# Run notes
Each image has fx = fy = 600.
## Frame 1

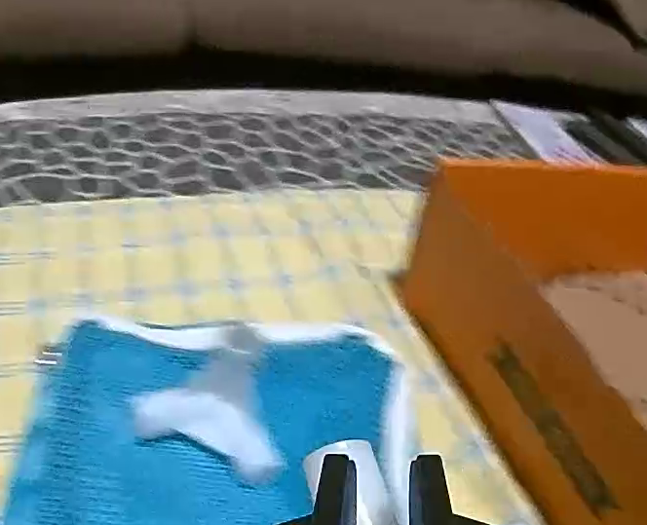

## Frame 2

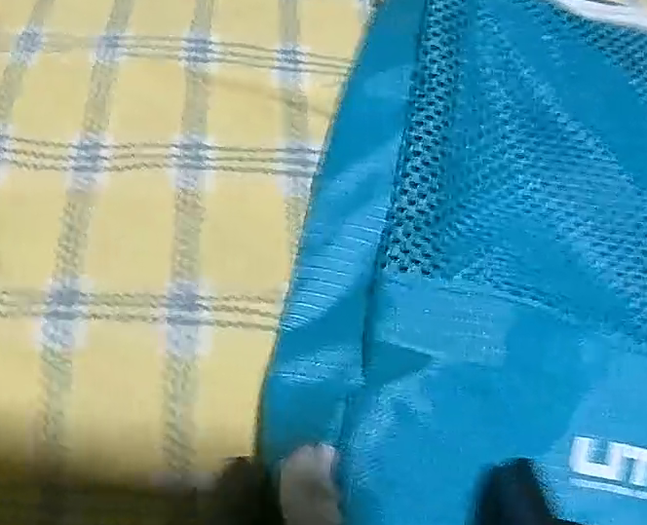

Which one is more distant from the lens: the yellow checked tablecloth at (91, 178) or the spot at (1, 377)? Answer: The yellow checked tablecloth at (91, 178) is deeper.
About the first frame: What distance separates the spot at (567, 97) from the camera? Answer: 127.6 cm or so.
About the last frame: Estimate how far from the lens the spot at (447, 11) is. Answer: The camera is 17.4 cm from the spot at (447, 11).
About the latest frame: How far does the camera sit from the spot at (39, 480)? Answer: Its depth is about 11.2 cm.
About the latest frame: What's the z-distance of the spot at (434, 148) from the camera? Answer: Depth: 15.2 cm.
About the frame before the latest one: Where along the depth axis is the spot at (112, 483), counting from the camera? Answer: Around 21.9 cm.
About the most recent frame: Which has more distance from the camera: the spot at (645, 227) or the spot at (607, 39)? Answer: That's the spot at (607, 39).
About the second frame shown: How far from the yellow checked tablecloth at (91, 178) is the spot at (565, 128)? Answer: The distance is about 13.7 cm.
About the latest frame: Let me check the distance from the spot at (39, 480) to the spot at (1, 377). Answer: Looks like 2.5 cm.
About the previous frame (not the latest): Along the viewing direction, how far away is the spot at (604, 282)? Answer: I'd say 41.7 cm.
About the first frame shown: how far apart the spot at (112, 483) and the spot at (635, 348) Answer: About 33.1 cm.
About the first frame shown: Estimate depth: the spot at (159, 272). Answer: Roughly 34.5 cm from the viewpoint.
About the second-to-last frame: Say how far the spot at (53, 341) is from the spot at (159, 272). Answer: Approximately 7.8 cm.
